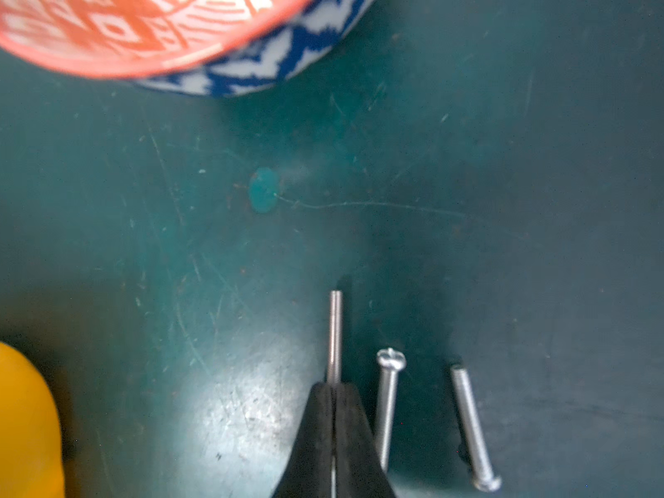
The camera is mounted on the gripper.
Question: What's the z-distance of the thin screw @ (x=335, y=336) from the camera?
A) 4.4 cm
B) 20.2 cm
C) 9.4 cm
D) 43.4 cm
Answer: C

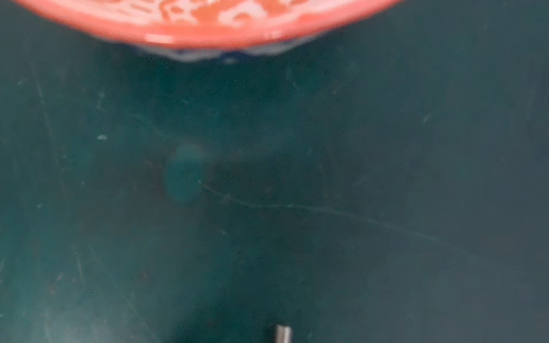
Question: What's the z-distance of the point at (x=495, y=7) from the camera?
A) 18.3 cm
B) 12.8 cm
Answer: B

